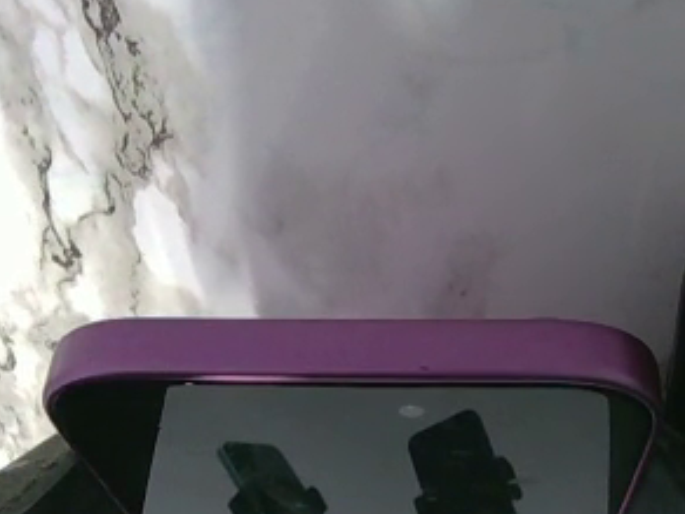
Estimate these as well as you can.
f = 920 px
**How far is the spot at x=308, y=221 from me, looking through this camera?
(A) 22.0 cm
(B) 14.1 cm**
(B)

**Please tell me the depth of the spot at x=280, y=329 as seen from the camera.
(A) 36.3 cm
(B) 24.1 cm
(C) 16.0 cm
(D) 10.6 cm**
(D)

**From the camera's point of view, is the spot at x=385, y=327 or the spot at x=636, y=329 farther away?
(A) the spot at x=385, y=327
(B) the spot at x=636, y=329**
(B)

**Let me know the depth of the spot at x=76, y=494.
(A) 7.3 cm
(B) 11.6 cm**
(B)

